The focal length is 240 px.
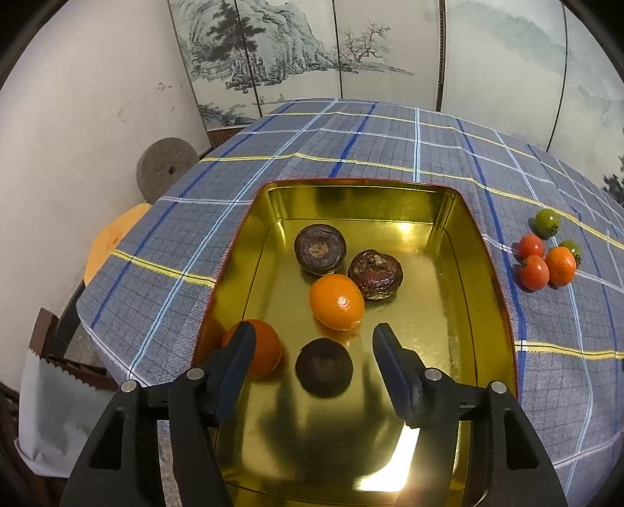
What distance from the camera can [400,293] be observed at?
176mm

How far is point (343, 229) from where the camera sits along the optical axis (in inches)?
8.68

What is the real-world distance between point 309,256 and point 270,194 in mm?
68

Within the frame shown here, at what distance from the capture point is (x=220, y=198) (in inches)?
11.01

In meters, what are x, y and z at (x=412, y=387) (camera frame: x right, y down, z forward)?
(0.033, 0.041, 0.067)

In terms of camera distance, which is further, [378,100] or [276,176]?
[378,100]

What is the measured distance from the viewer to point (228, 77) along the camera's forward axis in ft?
3.284

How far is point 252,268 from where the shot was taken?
0.623 feet

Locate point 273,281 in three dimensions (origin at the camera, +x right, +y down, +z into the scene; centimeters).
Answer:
(-3.2, 1.4, 19.4)

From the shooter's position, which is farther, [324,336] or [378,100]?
[378,100]

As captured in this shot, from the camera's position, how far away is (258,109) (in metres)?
1.151

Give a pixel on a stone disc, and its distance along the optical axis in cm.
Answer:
[167, 167], 118.7 cm

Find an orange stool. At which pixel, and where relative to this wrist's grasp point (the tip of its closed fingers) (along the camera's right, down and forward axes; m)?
(113,238), offset (-0.602, -0.113, 0.406)

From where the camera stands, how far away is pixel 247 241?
176 mm

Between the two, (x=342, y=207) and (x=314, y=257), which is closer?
(x=314, y=257)

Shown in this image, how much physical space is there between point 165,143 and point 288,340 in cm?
151.1

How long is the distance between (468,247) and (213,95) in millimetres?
1602

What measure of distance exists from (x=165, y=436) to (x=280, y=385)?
4.15 inches

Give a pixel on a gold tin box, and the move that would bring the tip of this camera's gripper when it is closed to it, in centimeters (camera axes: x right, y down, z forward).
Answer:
(483,273), offset (11.8, -2.9, 0.4)

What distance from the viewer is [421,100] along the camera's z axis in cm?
68.5
